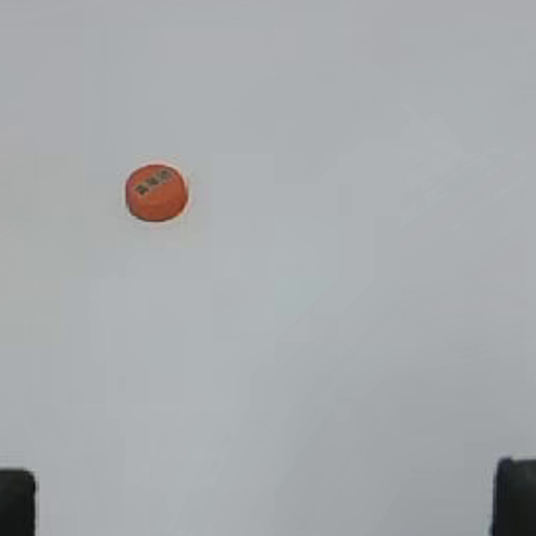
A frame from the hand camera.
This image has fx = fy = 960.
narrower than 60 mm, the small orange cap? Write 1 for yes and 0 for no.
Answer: 1
